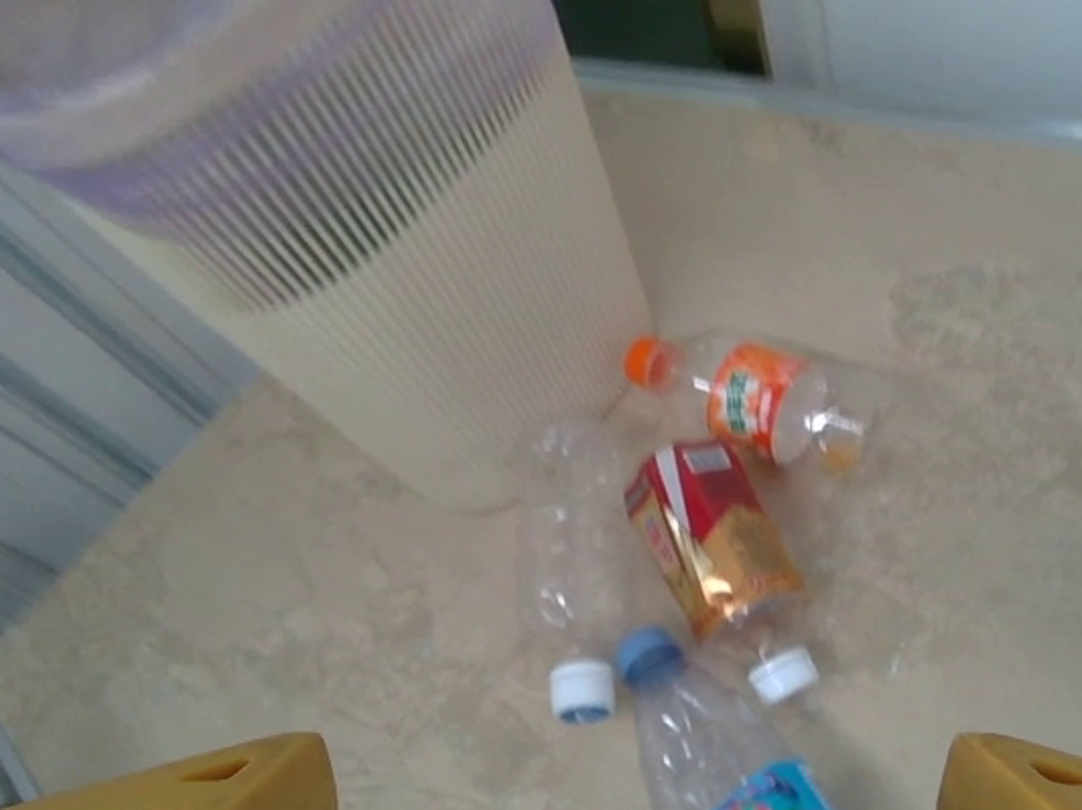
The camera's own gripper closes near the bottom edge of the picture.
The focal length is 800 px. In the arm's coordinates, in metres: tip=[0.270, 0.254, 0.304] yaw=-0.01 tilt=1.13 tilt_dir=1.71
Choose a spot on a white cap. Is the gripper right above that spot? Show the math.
White cap: pixel (790, 670)
Where the gripper would land: below the picture
Error right in the picture ≈ -0.009 m
Error up in the picture ≈ 0.118 m
Picture right, in the arm's axes = (cos(yaw), sin(yaw)) = (cos(-0.01), sin(-0.01)) = (1.000, -0.010)
Picture up, in the arm's axes = (-sin(yaw), cos(yaw)) = (0.010, 1.000)
Move = error right × picture right + error up × picture up = -0.009 × (1.000, -0.010) + 0.118 × (0.010, 1.000) = (-0.008, 0.118) m
Target = tip + move = (0.270, 0.254) + (-0.008, 0.118) = (0.262, 0.372) m
Length of the move = √((-0.008)² + 0.118²) = 0.118 m
Lined up (within 0.02 m)? 0.118 ≥ 0.02, so no
